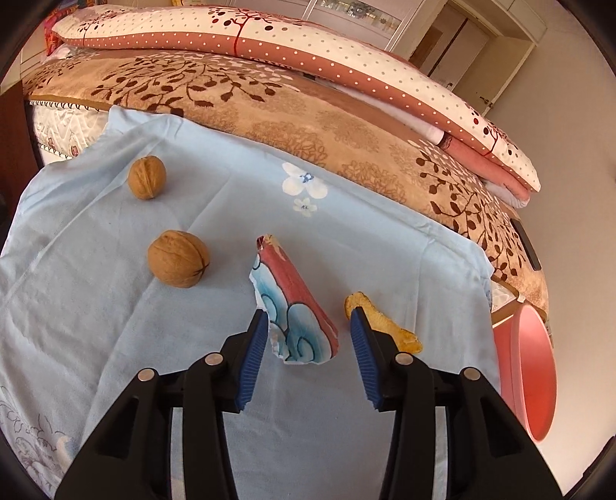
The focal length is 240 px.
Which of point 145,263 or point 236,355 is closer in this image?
point 236,355

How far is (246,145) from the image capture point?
0.662ft

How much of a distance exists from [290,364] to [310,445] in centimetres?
5.6

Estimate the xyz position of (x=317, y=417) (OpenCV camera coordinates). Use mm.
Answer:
(5, 101, 120)

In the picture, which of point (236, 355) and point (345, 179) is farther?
point (345, 179)

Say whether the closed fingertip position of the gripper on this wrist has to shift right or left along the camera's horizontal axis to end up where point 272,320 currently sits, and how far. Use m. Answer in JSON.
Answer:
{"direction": "left", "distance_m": 0.022}

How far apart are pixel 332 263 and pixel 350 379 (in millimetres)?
91

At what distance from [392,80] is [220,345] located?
503mm

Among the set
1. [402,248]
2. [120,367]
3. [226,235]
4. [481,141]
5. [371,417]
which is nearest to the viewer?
[120,367]

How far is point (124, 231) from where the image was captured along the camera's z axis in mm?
133

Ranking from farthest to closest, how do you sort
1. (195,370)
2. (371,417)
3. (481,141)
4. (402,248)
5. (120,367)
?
(481,141), (402,248), (371,417), (120,367), (195,370)

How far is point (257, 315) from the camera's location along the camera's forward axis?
107 mm

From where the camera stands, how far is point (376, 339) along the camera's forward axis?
9.1 cm

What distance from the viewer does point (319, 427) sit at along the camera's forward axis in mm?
117

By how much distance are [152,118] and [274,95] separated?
202mm

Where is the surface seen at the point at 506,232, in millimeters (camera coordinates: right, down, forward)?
(435, -47, 387)

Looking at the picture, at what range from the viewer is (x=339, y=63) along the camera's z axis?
0.35 metres

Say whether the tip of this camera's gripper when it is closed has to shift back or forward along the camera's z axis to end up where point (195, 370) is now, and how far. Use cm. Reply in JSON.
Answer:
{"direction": "back", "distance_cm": 6.3}

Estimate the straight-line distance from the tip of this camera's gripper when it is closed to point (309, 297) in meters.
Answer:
0.01

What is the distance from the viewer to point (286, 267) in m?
0.14

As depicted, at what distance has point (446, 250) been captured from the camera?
0.24 m

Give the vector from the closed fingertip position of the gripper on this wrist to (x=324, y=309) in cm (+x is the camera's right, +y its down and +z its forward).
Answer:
(1.1, 0.4, 3.4)

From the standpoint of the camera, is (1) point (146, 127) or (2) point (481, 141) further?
(2) point (481, 141)

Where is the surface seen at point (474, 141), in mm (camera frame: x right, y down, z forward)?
(377, -255, 396)

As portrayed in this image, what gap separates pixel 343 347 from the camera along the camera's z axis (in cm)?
15.3

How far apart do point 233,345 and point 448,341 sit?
203 millimetres

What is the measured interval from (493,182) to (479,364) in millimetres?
527
